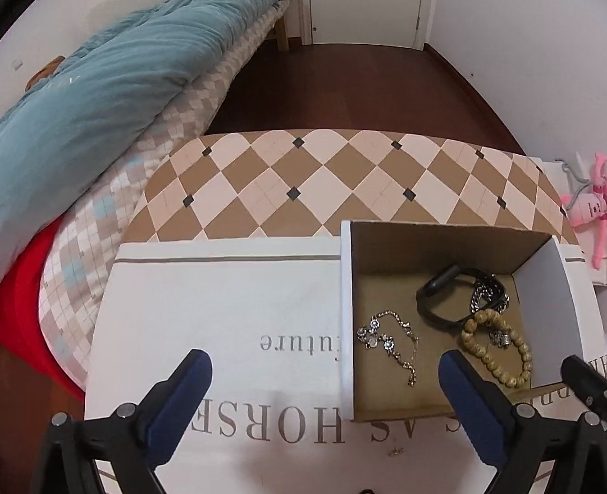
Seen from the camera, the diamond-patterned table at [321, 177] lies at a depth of 11.5 in.
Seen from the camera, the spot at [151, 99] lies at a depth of 12.7 in.
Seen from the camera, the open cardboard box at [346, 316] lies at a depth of 5.5 in.
